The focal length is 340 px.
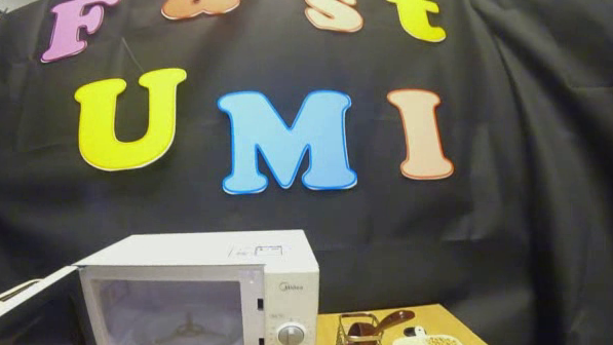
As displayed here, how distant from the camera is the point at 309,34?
920 mm

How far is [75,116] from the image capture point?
76.3 centimetres

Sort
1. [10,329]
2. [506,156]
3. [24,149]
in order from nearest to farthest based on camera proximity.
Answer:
[10,329], [24,149], [506,156]

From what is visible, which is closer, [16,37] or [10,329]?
[10,329]

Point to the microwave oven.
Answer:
(202, 303)

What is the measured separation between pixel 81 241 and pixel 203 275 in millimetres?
532

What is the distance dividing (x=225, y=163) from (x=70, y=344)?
59.6cm

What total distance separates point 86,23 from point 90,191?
0.65m

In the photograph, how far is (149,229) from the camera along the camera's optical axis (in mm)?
766

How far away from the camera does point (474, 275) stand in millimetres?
870

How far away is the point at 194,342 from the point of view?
0.51m

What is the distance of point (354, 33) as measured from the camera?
945 mm

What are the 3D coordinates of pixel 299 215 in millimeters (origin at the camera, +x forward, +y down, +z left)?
(838, 123, 18)

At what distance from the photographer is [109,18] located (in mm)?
825

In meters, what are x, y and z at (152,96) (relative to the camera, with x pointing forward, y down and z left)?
(0.811, -0.256, 0.397)

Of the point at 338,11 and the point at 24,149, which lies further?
the point at 338,11

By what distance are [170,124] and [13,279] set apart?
0.74m

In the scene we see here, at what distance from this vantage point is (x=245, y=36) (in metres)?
0.89
